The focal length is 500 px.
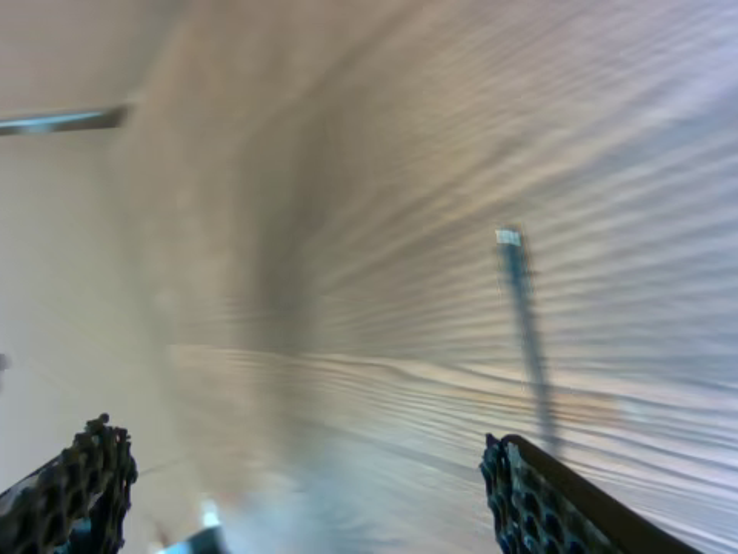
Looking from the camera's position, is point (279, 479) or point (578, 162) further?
point (279, 479)

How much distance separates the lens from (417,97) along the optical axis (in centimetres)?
28.9

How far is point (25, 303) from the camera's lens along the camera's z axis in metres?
0.81

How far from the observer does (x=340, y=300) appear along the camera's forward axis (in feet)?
1.32

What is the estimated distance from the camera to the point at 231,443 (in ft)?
2.35

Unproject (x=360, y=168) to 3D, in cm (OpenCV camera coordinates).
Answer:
(-0.6, -7.4, 34.2)

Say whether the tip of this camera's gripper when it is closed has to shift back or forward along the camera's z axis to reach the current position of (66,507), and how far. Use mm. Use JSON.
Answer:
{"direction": "back", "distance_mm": 30}

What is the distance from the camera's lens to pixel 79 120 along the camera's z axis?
832 millimetres

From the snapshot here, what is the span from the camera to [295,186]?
1.352 feet

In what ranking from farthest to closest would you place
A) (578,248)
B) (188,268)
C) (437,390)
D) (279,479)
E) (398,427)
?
(188,268), (279,479), (398,427), (437,390), (578,248)

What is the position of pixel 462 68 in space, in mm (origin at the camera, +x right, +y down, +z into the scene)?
(48, -108, 263)

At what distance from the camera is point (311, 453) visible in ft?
1.69

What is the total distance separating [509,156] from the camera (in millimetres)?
256

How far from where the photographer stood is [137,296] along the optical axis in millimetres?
904

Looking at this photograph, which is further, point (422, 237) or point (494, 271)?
point (422, 237)

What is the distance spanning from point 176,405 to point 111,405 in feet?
0.38

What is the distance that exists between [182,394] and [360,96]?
0.72 metres

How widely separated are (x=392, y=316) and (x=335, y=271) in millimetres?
67

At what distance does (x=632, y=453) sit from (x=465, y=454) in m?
0.11

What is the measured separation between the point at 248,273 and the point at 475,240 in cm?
30.4

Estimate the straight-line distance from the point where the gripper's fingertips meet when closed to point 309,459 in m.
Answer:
0.46

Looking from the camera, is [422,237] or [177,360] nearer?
[422,237]

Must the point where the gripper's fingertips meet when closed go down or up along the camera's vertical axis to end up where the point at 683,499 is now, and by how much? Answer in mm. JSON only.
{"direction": "down", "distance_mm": 64}

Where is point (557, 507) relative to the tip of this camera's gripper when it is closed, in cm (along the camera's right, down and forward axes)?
(3.6, -0.1, -2.0)

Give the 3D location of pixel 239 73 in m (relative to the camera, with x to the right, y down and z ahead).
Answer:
(-0.117, -0.183, 0.437)

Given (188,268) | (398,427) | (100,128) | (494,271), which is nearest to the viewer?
(494,271)

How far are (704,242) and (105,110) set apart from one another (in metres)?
0.88
